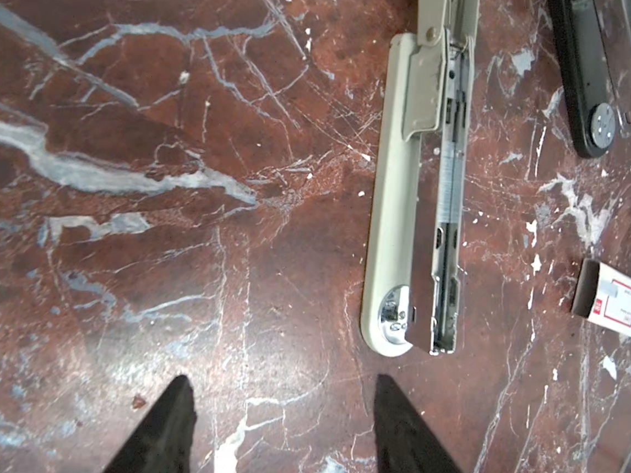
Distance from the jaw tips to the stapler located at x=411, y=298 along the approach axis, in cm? 7.5 centimetres
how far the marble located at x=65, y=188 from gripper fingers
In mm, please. 100 millimetres
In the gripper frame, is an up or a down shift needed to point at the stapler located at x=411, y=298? Down
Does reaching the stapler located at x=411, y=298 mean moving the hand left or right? Right
